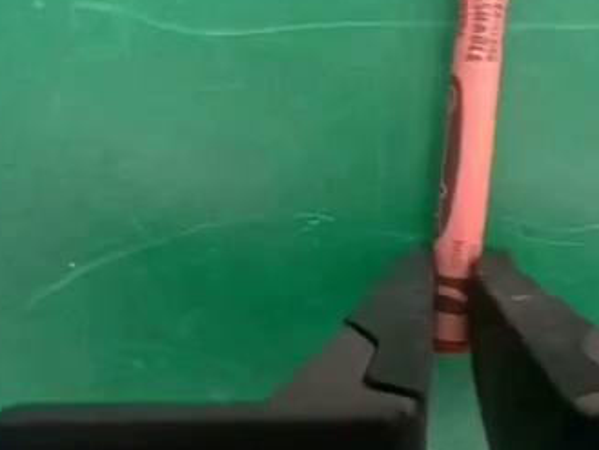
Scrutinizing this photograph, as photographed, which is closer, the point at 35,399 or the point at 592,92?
the point at 592,92

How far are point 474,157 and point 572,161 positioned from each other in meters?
0.020

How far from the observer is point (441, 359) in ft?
0.353

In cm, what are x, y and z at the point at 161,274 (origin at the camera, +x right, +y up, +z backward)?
(-2.4, -0.9, -11.3)

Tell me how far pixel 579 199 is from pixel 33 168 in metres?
0.098

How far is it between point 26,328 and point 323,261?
0.055m

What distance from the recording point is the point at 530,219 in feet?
0.336

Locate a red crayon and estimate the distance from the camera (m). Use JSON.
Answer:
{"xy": [468, 132], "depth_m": 0.097}

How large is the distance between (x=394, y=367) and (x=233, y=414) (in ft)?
0.103

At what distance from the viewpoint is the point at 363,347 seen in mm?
70

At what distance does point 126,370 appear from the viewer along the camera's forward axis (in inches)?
4.55

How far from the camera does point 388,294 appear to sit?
0.278 feet

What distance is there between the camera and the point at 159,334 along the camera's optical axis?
0.114m

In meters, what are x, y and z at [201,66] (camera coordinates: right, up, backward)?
(-0.017, 0.028, -0.108)

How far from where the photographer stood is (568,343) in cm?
6.7

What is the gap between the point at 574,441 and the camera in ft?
0.193
